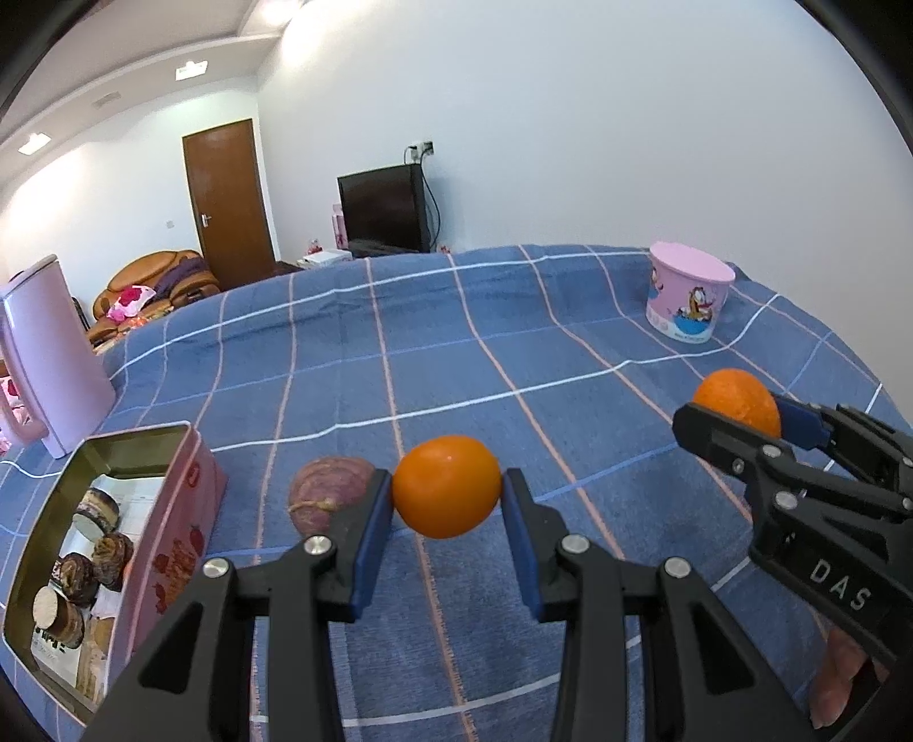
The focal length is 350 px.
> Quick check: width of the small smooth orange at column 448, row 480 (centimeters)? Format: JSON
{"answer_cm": 3.7}
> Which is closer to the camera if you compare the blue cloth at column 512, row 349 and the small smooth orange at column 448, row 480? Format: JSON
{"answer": "small smooth orange"}
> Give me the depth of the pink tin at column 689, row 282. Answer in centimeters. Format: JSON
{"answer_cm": 26.5}
